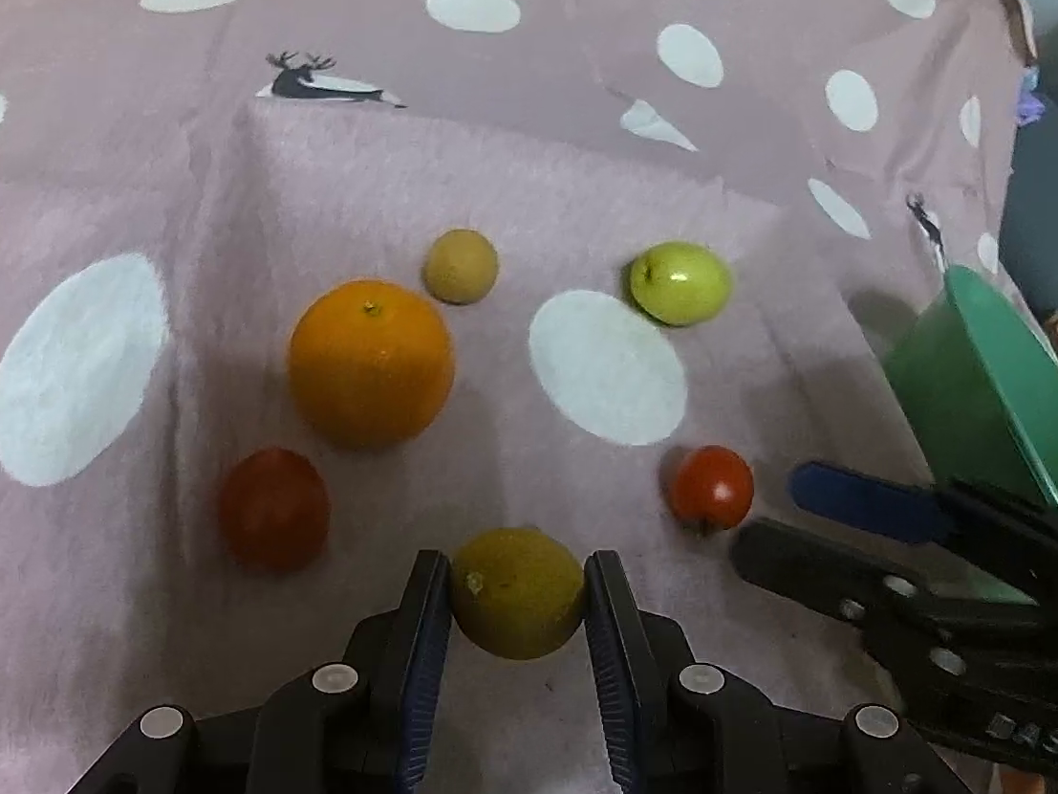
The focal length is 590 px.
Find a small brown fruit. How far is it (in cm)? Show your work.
Position in the image: (461, 267)
Edges: (446, 303), (476, 230)
Apparent size = √((476 − 446)² + (303 − 230)²) = 79 px
Physical size ≈ 2.8 cm
Distance from the camera = focal length × physical size / apparent size = 590 × 2.8 / 79 = 20.9 cm
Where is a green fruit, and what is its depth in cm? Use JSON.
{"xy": [680, 281], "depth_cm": 22.4}
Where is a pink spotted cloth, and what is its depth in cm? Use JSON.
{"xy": [48, 193], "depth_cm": 15.4}
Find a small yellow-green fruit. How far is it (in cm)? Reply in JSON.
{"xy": [518, 619], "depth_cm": 10.5}
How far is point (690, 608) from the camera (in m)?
0.177
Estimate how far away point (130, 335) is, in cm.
12.6
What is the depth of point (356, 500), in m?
0.158
